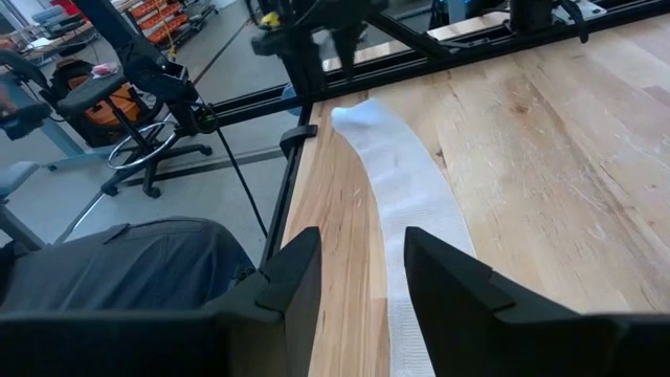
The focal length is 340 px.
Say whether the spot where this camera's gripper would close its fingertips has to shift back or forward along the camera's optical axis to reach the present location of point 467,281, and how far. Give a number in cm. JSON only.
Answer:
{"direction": "back", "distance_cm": 4.0}

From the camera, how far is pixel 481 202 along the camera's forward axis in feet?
1.056

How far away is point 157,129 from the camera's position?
221.9cm

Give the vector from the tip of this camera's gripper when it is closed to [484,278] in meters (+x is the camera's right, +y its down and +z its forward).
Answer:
(0.020, 0.000, -0.040)

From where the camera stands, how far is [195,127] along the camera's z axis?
64.3cm

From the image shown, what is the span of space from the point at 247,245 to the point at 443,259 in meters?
1.360

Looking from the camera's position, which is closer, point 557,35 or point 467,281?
point 467,281

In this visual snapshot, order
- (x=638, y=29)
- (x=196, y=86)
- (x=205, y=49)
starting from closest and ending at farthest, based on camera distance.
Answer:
(x=638, y=29) < (x=196, y=86) < (x=205, y=49)

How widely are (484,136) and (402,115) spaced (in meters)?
0.122

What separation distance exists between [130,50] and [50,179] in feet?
8.610

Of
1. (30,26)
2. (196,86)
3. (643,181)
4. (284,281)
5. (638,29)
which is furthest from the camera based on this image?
(196,86)

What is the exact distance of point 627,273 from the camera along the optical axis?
236mm

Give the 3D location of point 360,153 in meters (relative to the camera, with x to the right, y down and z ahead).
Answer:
(0.035, -0.042, 0.439)

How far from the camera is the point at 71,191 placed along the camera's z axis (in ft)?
7.281

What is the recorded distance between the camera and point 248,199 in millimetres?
1580

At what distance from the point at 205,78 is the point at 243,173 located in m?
1.728

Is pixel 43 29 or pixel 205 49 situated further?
pixel 205 49

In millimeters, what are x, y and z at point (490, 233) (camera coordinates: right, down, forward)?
(137, 41, 295)

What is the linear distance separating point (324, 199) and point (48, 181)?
9.648ft

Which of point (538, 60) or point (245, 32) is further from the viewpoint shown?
point (245, 32)

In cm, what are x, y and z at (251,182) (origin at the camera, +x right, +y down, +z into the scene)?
(-40.4, -1.7, 168.1)

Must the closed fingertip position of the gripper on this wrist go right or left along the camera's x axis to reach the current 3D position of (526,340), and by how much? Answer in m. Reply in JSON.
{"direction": "right", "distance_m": 0.019}

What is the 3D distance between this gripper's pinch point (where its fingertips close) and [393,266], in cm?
20.2

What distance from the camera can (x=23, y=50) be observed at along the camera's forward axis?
6.632 feet

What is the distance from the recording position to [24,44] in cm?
207.9

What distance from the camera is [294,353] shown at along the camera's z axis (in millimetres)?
64

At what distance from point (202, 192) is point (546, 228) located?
1704 mm
